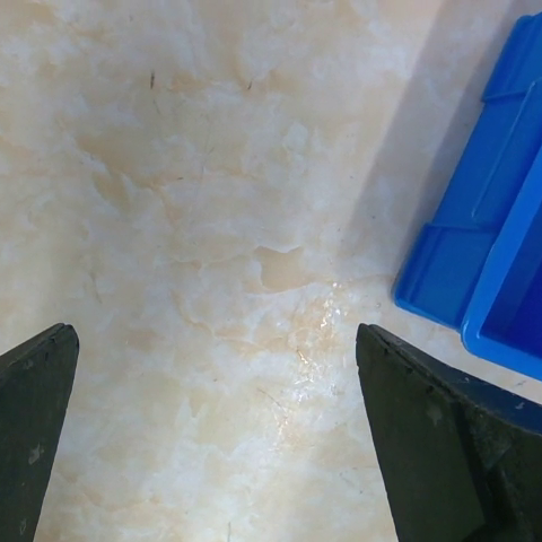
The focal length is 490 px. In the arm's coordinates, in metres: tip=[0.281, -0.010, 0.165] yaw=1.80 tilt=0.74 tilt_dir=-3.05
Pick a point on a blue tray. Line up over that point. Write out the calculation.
Blue tray: at (514, 298)
Spot straight below the gripper: (183, 270)
Gap right in the picture ≈ 0.218 m
Gap up in the picture ≈ -0.020 m
Picture right, in the arm's axes = (cos(yaw), sin(yaw)) = (cos(1.80), sin(1.80)) = (-0.227, 0.974)
Picture up, in the arm's axes = (-sin(yaw), cos(yaw)) = (-0.974, -0.227)
Move = gap right * picture right + gap up * picture up = 0.218 * (-0.227, 0.974) + (-0.020) * (-0.974, -0.227) = (-0.030, 0.217) m
Target = tip + move = (0.281, -0.010) + (-0.030, 0.217) = (0.251, 0.207) m
Length of the move = sqrt((-0.030)^2 + 0.217^2) = 0.219 m
Lined up before moving (within 0.02 m)? 0.219 >= 0.02, so no
